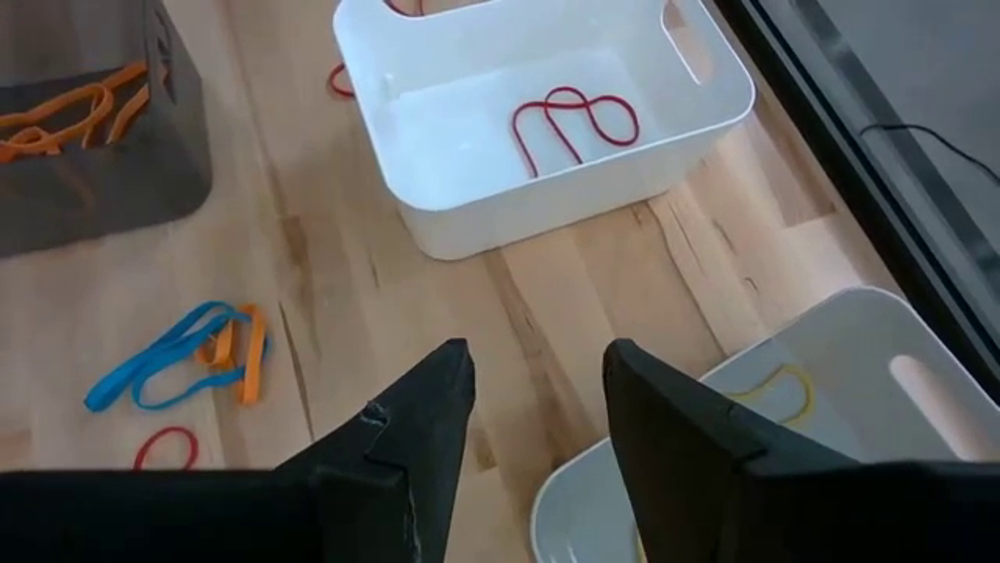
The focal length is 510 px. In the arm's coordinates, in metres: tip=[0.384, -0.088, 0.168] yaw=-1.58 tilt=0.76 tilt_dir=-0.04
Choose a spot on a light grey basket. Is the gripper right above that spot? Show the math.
Light grey basket: pixel (813, 423)
Spot straight below the gripper: (511, 442)
Error right in the picture: about 0.167 m
Error up in the picture: about 0.011 m
Picture right, in the arm's axes = (cos(yaw), sin(yaw)) = (cos(-1.58), sin(-1.58)) = (-0.009, -1.000)
Picture up, in the arm's axes = (-sin(yaw), cos(yaw)) = (1.000, -0.009)
Move = error right * picture right + error up * picture up = 0.167 * (-0.009, -1.000) + 0.011 * (1.000, -0.009) = (0.009, -0.167) m
New position = tip + move = (0.384, -0.088) + (0.009, -0.167) = (0.393, -0.255) m
Distance to move = sqrt(0.009^2 + (-0.167)^2) = 0.167 m
Lined up (within 0.02 m)? 0.167 >= 0.02, so no
